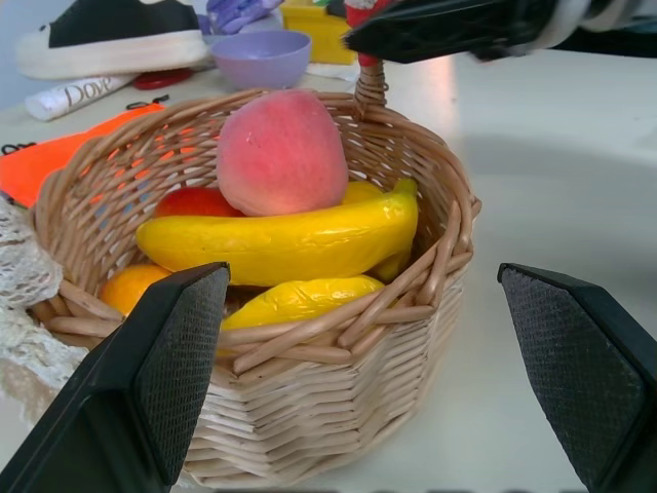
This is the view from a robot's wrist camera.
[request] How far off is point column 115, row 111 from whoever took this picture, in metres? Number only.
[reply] 0.531
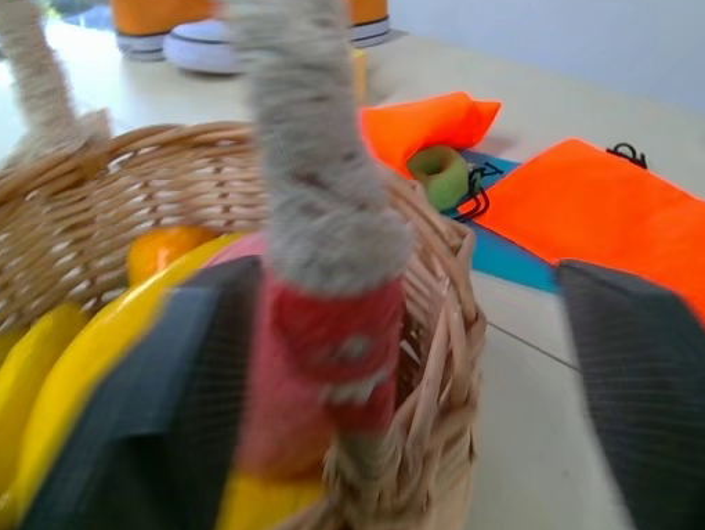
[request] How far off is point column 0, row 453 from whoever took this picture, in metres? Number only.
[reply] 0.174
